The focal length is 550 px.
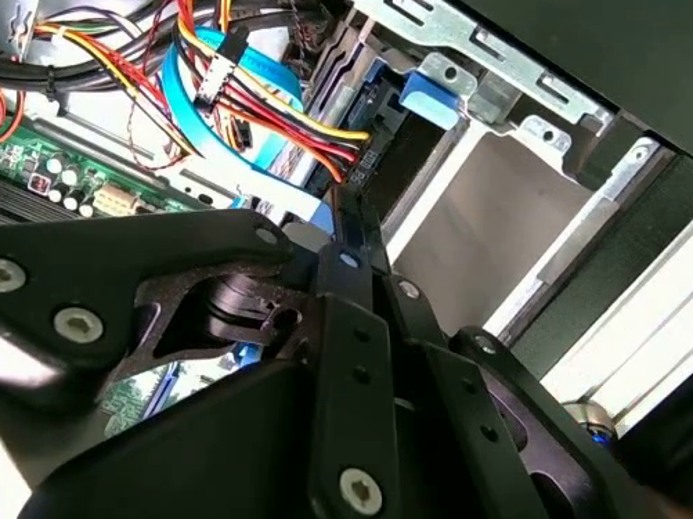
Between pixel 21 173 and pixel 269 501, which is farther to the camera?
pixel 21 173

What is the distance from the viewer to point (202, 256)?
0.311 ft

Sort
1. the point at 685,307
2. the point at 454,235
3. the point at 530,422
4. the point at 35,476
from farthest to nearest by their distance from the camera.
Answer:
the point at 685,307, the point at 454,235, the point at 530,422, the point at 35,476

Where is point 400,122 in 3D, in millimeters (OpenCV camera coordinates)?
(16, -41, 164)

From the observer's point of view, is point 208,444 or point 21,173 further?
point 21,173

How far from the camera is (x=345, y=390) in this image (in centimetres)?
8.0

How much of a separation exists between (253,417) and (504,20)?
11.2 centimetres

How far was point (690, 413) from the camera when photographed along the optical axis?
469mm

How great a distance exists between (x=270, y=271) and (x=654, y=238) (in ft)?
0.394

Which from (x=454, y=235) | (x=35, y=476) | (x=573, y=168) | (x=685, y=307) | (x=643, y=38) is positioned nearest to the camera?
(x=35, y=476)

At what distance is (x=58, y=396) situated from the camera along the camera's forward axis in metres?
0.066

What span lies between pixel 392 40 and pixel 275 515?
14.3 centimetres

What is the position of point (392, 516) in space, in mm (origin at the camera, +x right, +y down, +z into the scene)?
(5, 30, 64)

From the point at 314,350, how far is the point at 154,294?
0.028m

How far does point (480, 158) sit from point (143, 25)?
18.9 cm

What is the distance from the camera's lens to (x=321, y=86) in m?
0.220

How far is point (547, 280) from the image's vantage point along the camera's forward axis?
6.96 inches

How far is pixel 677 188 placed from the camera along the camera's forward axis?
0.524 ft

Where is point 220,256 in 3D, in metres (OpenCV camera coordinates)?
(-0.023, 0.000, 0.098)

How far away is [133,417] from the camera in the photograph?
38.5 cm

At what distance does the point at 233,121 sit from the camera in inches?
9.25

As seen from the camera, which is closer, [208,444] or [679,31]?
[208,444]

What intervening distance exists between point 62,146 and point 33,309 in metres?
0.265
